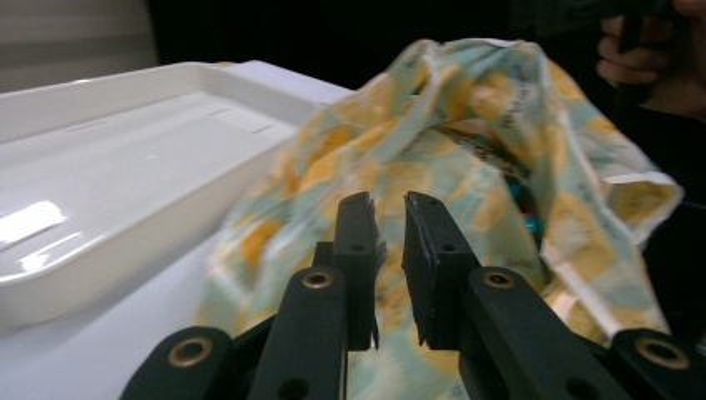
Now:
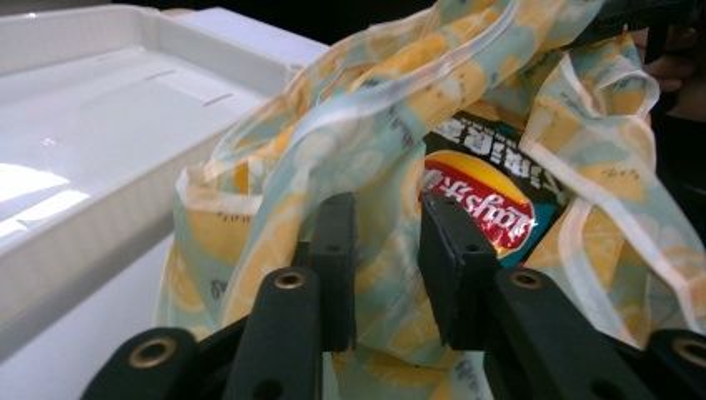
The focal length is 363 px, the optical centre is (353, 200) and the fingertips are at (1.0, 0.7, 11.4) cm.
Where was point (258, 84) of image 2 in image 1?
[293, 117]
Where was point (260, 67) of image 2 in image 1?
[294, 105]
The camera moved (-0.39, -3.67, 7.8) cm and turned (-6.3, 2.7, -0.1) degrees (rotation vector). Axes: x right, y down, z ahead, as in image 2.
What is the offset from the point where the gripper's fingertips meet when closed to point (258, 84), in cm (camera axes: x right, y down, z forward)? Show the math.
Match in image 1: (293, 117)
Lens distortion: small
With the camera's turn undone = (293, 117) rotated by (6.3, -2.7, 0.1) degrees = (273, 73)
Parallax in x = 273 - 258 = 15 px
Pixels from centre = 273 - 353 = -80 px
Depth = (focal length · move right - pixels from centre · move ahead) / parallax = (363 · (-0.39) - (-80) · 7.8) / 15 = (-141.57 - (-624)) / 15 = 482.43 / 15 = 32.2 cm
Right of the camera = (x - centre x) · depth / focal length = (258 - 353) · 32.2 / 363 = -8.4 cm
Down from the camera = (y - centre y) · depth / focal length = (84 - 200) · 32.2 / 363 = -10.3 cm
From the fingertips = (right, down, depth) - fingertips = (-8.4, -10.3, 32.2) - (1.0, 0.7, 11.4) = (-9.4, -11.0, 20.8) cm
If I closed now, would that point be between the fingertips? no
